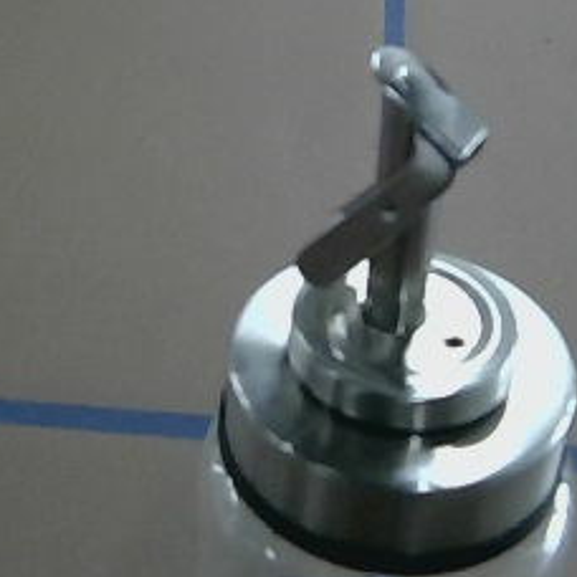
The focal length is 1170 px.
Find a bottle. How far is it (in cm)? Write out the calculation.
Pixel: (388, 502)
Opposite edges: (216, 422), (568, 437)
Size in the image = sqrt((568 - 216)^2 + (437 - 422)^2) = 352 px
Physical size: about 5.0 cm
Distance = focal length * physical size / size in the image = 1170 * 5.0 / 352 = 16.6 cm
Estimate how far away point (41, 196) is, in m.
0.466
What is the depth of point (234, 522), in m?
0.170
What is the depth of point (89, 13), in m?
0.582
